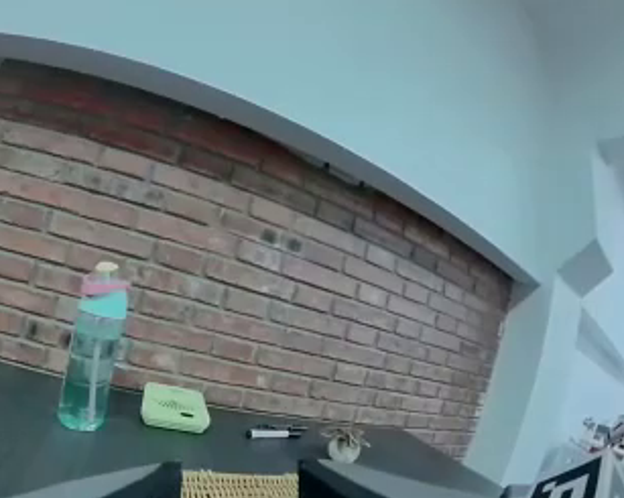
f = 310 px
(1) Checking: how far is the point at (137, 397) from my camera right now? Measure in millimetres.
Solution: about 542 millimetres
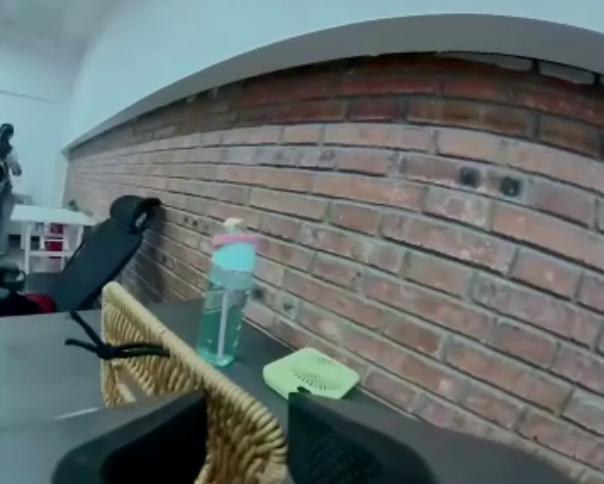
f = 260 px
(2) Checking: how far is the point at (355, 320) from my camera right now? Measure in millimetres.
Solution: about 514 millimetres
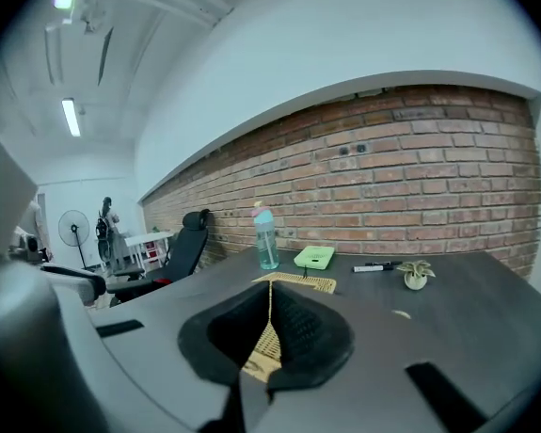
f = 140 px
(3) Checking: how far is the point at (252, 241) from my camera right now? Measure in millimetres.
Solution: about 896 millimetres
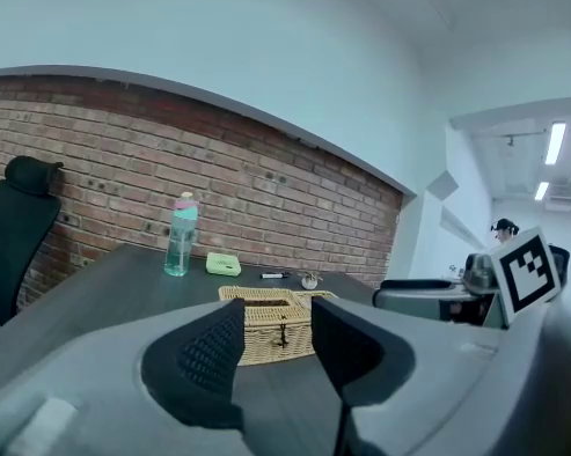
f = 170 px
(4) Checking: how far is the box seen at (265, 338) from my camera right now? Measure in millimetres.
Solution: about 283 millimetres
